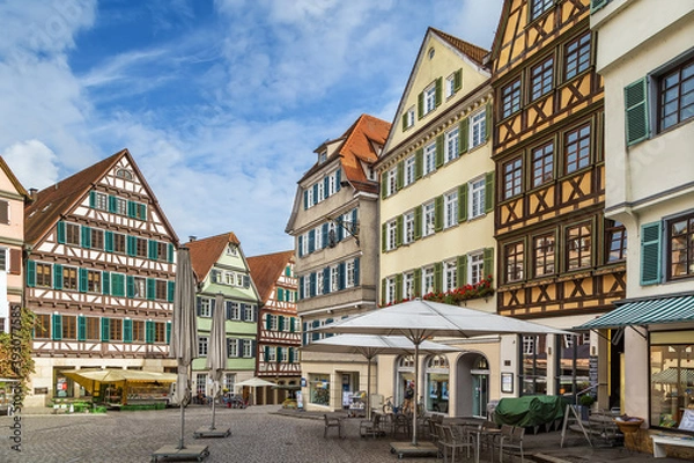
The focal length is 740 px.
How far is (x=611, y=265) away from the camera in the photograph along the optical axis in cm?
1644

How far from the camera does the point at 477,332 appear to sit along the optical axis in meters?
13.7

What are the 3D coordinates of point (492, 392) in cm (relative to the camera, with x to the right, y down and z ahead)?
(426, 474, 2161)

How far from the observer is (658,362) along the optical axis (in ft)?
42.8

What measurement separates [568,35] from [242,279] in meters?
35.6

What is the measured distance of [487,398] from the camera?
23.1 m

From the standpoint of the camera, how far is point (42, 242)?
36.0 metres

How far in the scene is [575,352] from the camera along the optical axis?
18.0 metres

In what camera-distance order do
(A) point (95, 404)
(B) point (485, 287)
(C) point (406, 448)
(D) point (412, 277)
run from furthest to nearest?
1. (A) point (95, 404)
2. (D) point (412, 277)
3. (B) point (485, 287)
4. (C) point (406, 448)

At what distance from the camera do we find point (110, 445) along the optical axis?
16656mm

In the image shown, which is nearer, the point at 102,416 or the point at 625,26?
the point at 625,26

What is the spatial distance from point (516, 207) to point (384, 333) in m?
6.76

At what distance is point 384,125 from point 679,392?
27095 mm

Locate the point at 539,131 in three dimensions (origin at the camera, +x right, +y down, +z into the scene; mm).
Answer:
(5083, -2641, 19422)

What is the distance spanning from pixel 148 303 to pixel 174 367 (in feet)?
14.1

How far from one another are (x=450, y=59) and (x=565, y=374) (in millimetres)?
11958

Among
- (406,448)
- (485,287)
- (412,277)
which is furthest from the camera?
(412,277)

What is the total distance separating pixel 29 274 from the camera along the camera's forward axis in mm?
35562

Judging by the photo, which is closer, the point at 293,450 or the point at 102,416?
the point at 293,450

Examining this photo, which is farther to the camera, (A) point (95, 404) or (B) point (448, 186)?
(A) point (95, 404)

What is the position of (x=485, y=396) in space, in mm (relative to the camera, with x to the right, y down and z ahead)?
(4405, 5253, 23453)

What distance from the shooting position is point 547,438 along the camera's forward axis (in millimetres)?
15812

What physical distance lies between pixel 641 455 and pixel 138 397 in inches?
1271
